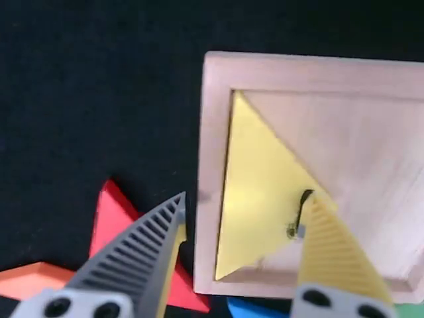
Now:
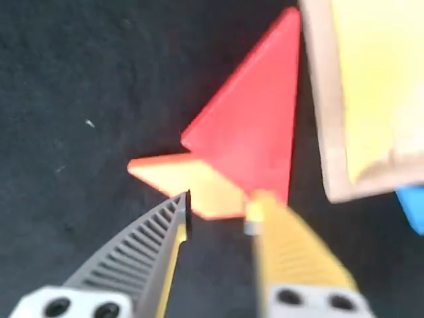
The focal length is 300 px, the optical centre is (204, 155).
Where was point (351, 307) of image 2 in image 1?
on the gripper
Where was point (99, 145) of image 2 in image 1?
out of view
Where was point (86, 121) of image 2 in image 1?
out of view
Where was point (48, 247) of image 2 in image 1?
out of view
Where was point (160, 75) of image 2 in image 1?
[20, 182]
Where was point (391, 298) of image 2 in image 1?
out of view
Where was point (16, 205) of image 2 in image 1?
out of view
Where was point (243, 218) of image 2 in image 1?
hidden
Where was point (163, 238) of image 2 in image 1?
on the gripper
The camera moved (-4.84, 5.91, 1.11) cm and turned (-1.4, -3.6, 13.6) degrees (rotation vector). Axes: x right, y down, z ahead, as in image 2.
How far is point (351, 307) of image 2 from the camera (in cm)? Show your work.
In image 1: it moves with the camera, so can't triangulate
Estimated depth ≈ 7.0 cm
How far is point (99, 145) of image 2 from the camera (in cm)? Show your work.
In image 1: out of view, so can't triangulate
Estimated depth ≈ 14.1 cm
